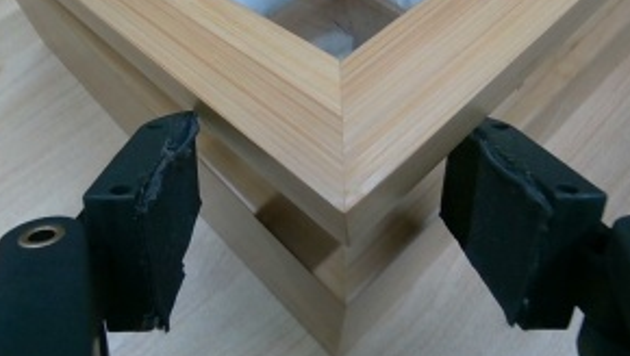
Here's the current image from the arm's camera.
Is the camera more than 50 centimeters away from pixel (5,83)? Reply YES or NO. NO
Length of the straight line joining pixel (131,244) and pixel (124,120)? 14.1 centimeters
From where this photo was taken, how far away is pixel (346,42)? 16.9 centimeters
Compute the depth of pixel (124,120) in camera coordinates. 19.8 centimeters
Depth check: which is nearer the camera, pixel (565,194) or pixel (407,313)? Pixel (565,194)
